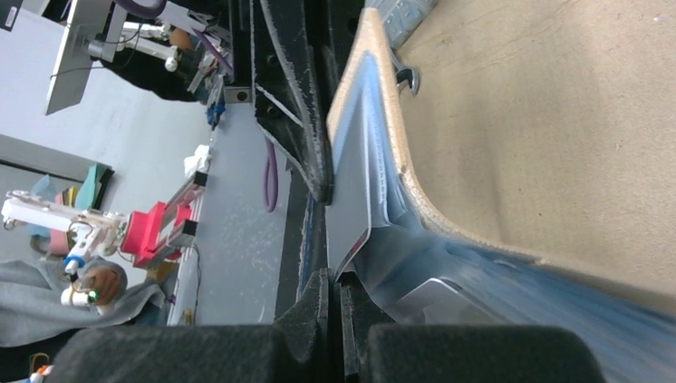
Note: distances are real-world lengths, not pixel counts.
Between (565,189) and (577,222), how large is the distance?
19 millimetres

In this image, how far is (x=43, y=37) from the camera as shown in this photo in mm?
2670

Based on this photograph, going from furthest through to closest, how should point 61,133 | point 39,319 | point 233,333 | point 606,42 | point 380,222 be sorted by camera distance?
1. point 61,133
2. point 39,319
3. point 606,42
4. point 380,222
5. point 233,333

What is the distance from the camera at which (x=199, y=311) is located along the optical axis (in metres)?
0.623

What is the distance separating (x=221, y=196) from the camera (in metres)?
0.711

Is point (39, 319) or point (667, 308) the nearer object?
point (667, 308)

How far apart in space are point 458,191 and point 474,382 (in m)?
0.238

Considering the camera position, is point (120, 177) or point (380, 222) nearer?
point (380, 222)

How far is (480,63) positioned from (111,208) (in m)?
2.861

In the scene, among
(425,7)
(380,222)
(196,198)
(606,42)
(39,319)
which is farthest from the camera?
(39,319)

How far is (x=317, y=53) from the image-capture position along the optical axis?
18.4 centimetres

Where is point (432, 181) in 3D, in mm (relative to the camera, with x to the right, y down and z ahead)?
(68, -7, 283)

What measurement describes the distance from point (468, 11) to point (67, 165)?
2986mm

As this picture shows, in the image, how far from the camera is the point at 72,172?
2.612m

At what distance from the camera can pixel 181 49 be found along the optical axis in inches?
69.17

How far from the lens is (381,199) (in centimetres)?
12.0

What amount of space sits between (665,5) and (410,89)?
0.175 metres

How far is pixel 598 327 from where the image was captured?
16.8 cm

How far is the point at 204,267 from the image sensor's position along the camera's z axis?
678 mm

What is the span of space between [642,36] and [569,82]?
0.036 meters

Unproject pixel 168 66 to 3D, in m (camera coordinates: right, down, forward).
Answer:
(-0.741, -0.543, 1.710)

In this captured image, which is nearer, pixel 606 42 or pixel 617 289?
pixel 617 289

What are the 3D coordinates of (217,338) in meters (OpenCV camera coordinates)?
(-0.010, 0.013, 0.034)
